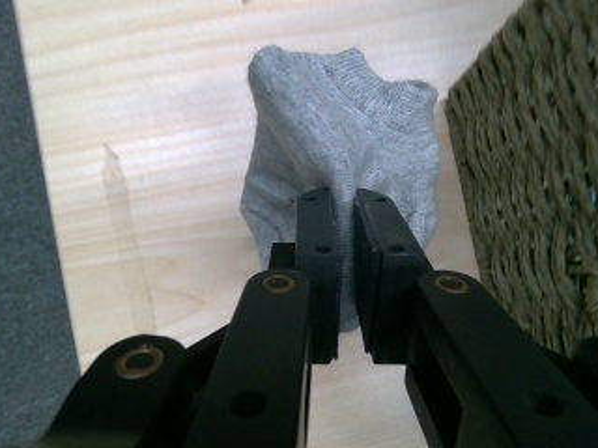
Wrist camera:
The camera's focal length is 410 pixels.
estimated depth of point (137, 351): 63 millimetres
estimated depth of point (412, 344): 82 millimetres
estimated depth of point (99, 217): 191 millimetres
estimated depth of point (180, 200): 192 millimetres
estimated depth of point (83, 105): 195 millimetres
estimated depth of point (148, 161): 193 millimetres
